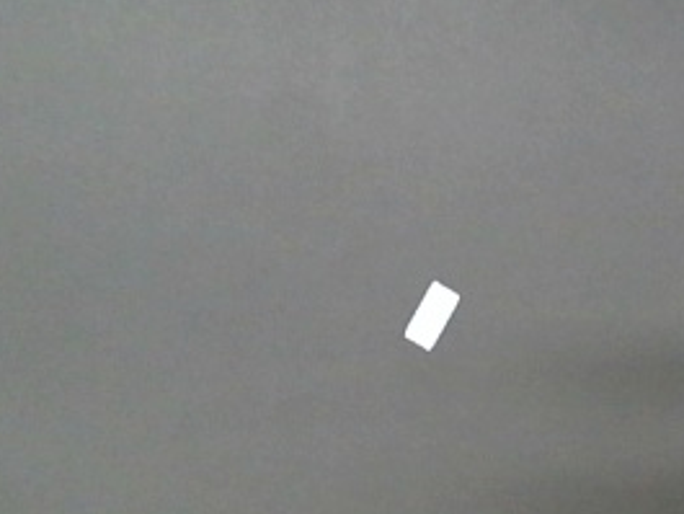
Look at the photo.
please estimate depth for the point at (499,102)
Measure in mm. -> ~541 mm
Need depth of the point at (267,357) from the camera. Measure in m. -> ~0.586 m
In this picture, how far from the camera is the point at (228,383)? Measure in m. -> ~0.593 m
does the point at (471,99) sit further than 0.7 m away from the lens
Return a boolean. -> False
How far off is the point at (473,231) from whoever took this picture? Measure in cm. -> ~55.5 cm
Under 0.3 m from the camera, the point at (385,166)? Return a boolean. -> False
